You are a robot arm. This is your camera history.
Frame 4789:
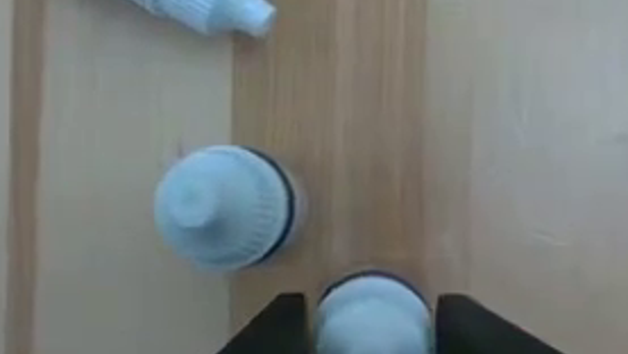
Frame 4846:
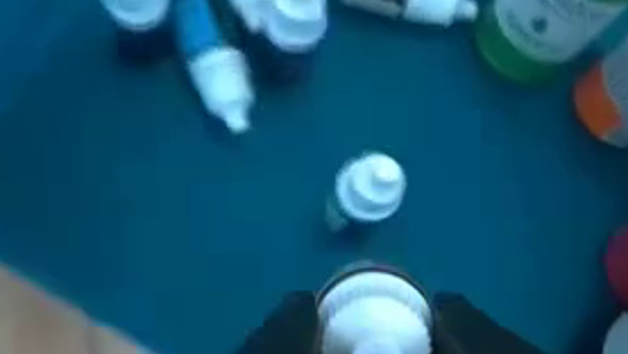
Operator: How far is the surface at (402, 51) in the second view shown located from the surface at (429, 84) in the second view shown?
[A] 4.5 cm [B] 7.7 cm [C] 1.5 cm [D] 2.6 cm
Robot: C
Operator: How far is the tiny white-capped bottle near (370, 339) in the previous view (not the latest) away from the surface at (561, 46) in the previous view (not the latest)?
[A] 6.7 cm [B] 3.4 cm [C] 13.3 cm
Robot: A
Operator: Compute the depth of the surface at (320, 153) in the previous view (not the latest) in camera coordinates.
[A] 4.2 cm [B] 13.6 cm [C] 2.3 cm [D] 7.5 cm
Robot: B
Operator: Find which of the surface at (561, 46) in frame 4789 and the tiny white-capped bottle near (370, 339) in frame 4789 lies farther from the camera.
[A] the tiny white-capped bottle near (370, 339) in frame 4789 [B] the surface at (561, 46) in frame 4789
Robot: B
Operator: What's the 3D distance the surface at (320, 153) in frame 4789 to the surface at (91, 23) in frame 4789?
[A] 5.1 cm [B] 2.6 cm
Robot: A
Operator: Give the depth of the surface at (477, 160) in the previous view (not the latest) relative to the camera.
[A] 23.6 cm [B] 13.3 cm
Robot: B
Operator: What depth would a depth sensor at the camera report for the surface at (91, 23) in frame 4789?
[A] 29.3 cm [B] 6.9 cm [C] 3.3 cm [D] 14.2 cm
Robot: D
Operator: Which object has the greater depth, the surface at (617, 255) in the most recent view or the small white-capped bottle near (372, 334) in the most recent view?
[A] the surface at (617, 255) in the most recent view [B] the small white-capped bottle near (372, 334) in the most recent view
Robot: A
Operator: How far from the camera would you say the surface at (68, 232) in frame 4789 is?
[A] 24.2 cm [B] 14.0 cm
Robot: B
